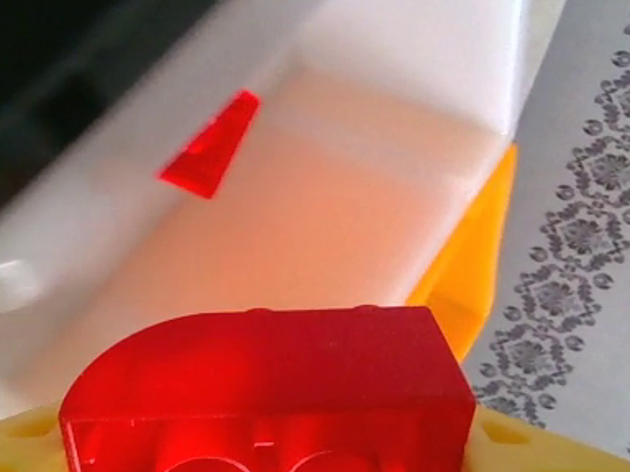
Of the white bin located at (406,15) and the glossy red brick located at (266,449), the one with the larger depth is the white bin.
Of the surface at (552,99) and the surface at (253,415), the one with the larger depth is the surface at (552,99).
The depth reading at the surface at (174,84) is 7.4 cm.
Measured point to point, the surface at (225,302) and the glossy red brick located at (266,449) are 10.8 cm apart.
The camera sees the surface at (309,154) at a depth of 20.9 cm.
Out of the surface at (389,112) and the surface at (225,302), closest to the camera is the surface at (225,302).
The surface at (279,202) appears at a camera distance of 20.0 cm.
